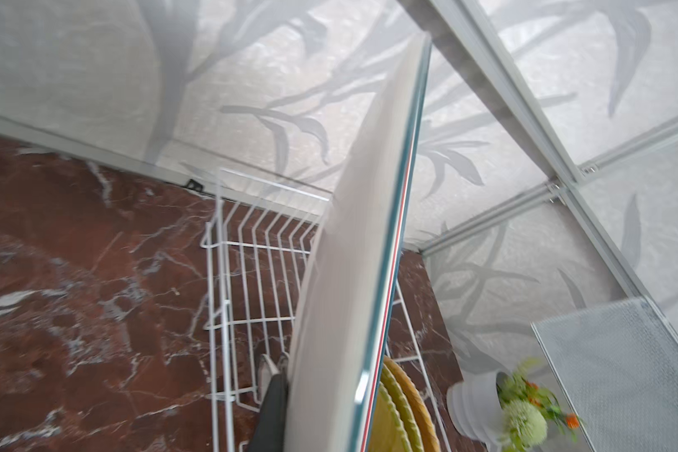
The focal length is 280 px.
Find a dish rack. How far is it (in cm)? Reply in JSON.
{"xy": [256, 243], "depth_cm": 48.3}
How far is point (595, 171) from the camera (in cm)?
63.2
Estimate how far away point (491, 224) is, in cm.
78.9
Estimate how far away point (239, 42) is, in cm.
32.1
